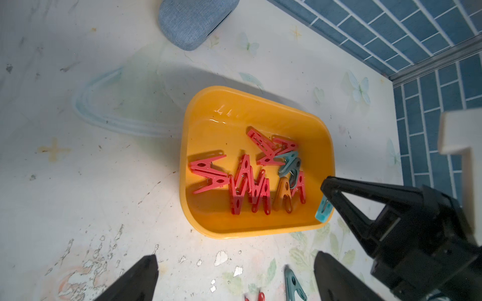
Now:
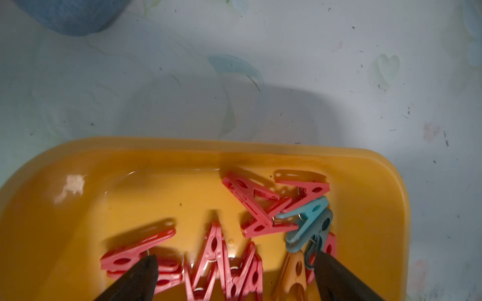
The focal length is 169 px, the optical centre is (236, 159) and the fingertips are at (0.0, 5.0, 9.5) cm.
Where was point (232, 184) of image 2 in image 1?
[254, 133]
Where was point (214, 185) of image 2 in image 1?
[243, 136]
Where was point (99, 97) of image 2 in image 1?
[188, 81]
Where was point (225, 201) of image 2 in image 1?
[248, 146]
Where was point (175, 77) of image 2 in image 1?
[224, 79]
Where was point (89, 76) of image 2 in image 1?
[184, 70]
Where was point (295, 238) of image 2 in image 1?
[283, 170]
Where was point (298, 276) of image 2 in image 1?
[287, 190]
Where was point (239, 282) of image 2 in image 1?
[258, 189]
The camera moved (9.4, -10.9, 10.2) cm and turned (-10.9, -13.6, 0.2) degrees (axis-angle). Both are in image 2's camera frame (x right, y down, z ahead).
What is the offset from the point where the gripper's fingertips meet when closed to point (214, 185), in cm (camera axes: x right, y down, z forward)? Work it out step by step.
Match in image 1: (243, 136)
Lens distortion: small
Without the rotation = (243, 136) rotated by (10.9, 13.6, -0.2) degrees = (286, 100)
Parallax in y = 100 − 185 = -85 px
Pixels from centre = 100 − 159 = -59 px
Depth = (focal length × move down − pixels from centre × move ahead) ÷ parallax = (169 × (-10.9) − (-59) × 10.2) ÷ (-85) = (-1842.1 − (-601.8)) ÷ (-85) = -1240.3 ÷ (-85) = 14.6 cm
Right of the camera = (x − centre x) × depth ÷ focal length = (214 − 236) × 14.6 ÷ 169 = -1.9 cm
Down from the camera = (y − centre y) × depth ÷ focal length = (185 − 159) × 14.6 ÷ 169 = 2.2 cm
Offset = (right, down, depth) − fingertips = (-1.9, 2.2, 14.6) − (0.0, 5.0, 9.5) = (-1.9, -2.8, 5.1) cm
Between the fingers? no
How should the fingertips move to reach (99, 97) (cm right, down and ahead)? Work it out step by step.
Match in image 1: (188, 81)
Lens distortion: small
Without the rotation = (188, 81) rotated by (10.9, 13.6, -0.2) degrees = (226, 42)
Parallax in x = 226 − 99 = 127 px
Pixels from centre = 226 − 236 = -10 px
Depth = (focal length × move right − pixels from centre × move ahead) ÷ parallax = (169 × 9.4 − (-10) × 10.2) ÷ 127 = (1588.6 − (-102)) ÷ 127 = 1690.6 ÷ 127 = 13.3 cm
Right of the camera ≈ -10.8 cm
Down from the camera ≈ -4.6 cm
Offset = (right, down, depth) − fingertips = (-10.8, -4.6, 13.3) − (0.0, 5.0, 9.5) = (-10.8, -9.6, 3.8) cm
Between the fingers? no
